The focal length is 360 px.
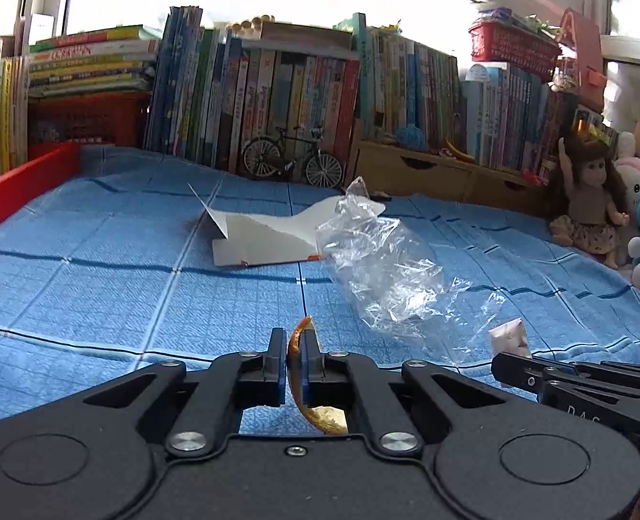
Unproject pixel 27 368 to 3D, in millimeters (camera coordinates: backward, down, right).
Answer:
(-164, 70, -182)

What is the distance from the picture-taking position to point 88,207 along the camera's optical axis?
0.39 metres

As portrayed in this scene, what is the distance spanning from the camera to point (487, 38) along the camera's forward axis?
621 millimetres

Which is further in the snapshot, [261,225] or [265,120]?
[265,120]

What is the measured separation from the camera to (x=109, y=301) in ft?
0.81

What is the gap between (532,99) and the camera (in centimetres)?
64.5

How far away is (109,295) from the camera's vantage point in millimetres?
253

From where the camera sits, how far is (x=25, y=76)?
39.1 centimetres

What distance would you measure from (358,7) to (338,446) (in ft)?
2.87

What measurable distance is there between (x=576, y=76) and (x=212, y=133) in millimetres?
841

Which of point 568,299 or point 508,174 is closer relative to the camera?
point 568,299

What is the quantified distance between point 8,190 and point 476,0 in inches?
39.83

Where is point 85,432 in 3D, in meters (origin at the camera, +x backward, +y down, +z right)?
(-0.055, 0.035, -0.046)

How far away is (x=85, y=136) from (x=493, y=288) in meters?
0.66

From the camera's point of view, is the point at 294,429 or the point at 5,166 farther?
the point at 5,166

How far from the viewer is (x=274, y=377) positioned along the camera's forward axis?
0.316 feet

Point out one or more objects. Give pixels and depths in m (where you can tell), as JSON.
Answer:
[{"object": "folded white paper", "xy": [260, 238], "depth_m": 0.338}, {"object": "blue blanket", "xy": [105, 294], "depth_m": 0.252}, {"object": "crumpled clear plastic bag", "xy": [386, 266]}, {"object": "model bicycle", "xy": [323, 169], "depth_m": 0.624}]

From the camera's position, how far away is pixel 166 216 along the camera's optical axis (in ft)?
1.32
